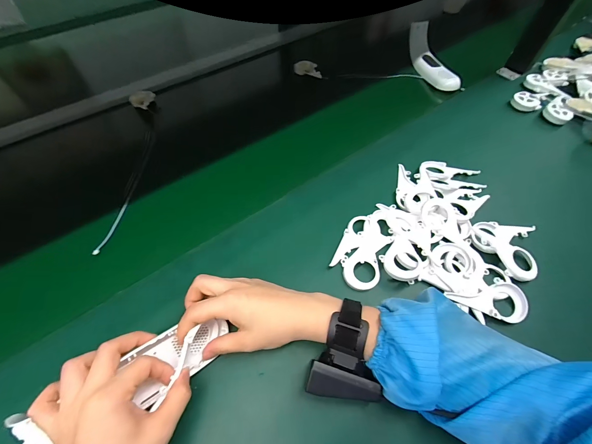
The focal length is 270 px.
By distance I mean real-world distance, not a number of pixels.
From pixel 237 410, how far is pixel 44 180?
1.698 meters

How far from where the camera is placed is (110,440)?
19.7 centimetres

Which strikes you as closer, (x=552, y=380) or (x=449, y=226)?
(x=552, y=380)

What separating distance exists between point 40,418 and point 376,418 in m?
0.291

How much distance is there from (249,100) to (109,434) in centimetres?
124.6

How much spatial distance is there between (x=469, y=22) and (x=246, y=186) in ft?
2.796

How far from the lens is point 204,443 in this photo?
0.861 feet

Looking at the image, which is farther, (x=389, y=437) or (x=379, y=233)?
(x=379, y=233)

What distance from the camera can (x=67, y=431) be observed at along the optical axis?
0.207 metres

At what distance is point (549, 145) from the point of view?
51.6 centimetres

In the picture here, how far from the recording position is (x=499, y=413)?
21.5cm

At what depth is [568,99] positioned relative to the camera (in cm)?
52.4

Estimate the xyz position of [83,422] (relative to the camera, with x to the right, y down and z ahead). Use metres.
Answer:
(-0.161, 0.151, 0.204)

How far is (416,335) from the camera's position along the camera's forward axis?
0.235 meters

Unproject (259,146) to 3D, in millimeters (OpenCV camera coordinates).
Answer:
(-66, -138, 492)

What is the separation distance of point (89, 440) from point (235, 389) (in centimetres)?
12.6

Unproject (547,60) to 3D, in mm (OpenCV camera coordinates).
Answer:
(551, -353, 592)

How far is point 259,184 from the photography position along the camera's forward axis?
1.657 feet

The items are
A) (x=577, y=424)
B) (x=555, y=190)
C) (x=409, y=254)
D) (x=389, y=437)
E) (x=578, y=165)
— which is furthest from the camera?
(x=555, y=190)

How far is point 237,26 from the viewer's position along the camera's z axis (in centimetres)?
92.3

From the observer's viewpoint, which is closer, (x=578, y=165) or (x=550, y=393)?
(x=550, y=393)

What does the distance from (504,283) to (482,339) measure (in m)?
0.122

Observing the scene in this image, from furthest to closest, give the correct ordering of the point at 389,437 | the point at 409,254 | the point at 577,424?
the point at 409,254
the point at 389,437
the point at 577,424
